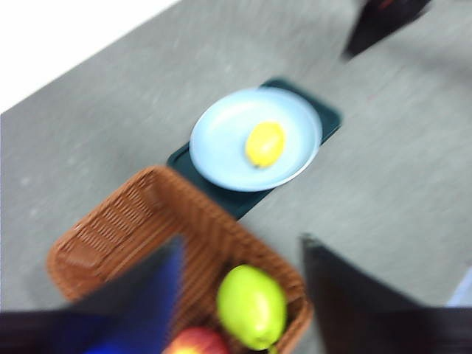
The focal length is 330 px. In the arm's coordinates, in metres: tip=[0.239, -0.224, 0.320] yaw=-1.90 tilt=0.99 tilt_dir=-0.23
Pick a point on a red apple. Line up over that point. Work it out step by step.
Red apple: at (194, 339)
Spot straight below the gripper: (279, 348)
Gap right in the picture ~ -0.082 m
Gap up in the picture ~ 0.009 m
Picture right, in the arm's axes = (cos(yaw), sin(yaw)) = (cos(-1.90), sin(-1.90)) = (-0.323, -0.946)
Picture up, in the arm's axes = (-sin(yaw), cos(yaw)) = (0.946, -0.323)
Move = gap right * picture right + gap up * picture up = -0.082 * (-0.323, -0.946) + 0.009 * (0.946, -0.323) = (0.035, 0.075) m
Target = tip + move = (0.239, -0.224) + (0.035, 0.075) = (0.274, -0.149) m
Distance to move = sqrt(0.035**2 + 0.075**2) = 0.083 m
Lined up to begin with (within 0.02 m)? 0.083 >= 0.02, so no
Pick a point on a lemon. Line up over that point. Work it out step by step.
Lemon: at (266, 140)
Spot straight below the gripper: (279, 348)
Gap right in the picture ~ -0.001 m
Gap up in the picture ~ 0.274 m
Picture right, in the arm's axes = (cos(yaw), sin(yaw)) = (cos(-1.90), sin(-1.90)) = (-0.323, -0.946)
Picture up, in the arm's axes = (-sin(yaw), cos(yaw)) = (0.946, -0.323)
Move = gap right * picture right + gap up * picture up = -0.001 * (-0.323, -0.946) + 0.274 * (0.946, -0.323) = (0.260, -0.088) m
Target = tip + move = (0.239, -0.224) + (0.260, -0.088) = (0.499, -0.312) m
Distance to move = sqrt(0.260**2 + (-0.088)**2) = 0.274 m
Lined up to begin with (within 0.02 m)? 0.274 >= 0.02, so no
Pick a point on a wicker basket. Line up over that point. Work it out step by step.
Wicker basket: at (156, 206)
Spot straight below the gripper: (279, 348)
Gap right in the picture ~ -0.171 m
Gap up in the picture ~ 0.200 m
Picture right, in the arm's axes = (cos(yaw), sin(yaw)) = (cos(-1.90), sin(-1.90)) = (-0.323, -0.946)
Picture up, in the arm's axes = (-sin(yaw), cos(yaw)) = (0.946, -0.323)
Move = gap right * picture right + gap up * picture up = -0.171 * (-0.323, -0.946) + 0.200 * (0.946, -0.323) = (0.244, 0.097) m
Target = tip + move = (0.239, -0.224) + (0.244, 0.097) = (0.483, -0.127) m
Distance to move = sqrt(0.244**2 + 0.097**2) = 0.263 m
Lined up to begin with (within 0.02 m)? 0.263 >= 0.02, so no
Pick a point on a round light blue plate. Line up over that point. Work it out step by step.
Round light blue plate: at (222, 130)
Spot straight below the gripper: (279, 348)
Gap right in the picture ~ -0.076 m
Gap up in the picture ~ 0.339 m
Picture right, in the arm's axes = (cos(yaw), sin(yaw)) = (cos(-1.90), sin(-1.90)) = (-0.323, -0.946)
Picture up, in the arm's axes = (-sin(yaw), cos(yaw)) = (0.946, -0.323)
Move = gap right * picture right + gap up * picture up = -0.076 * (-0.323, -0.946) + 0.339 * (0.946, -0.323) = (0.345, -0.038) m
Target = tip + move = (0.239, -0.224) + (0.345, -0.038) = (0.584, -0.262) m
Distance to move = sqrt(0.345**2 + (-0.038)**2) = 0.347 m
Lined up to begin with (within 0.02 m)? 0.347 >= 0.02, so no
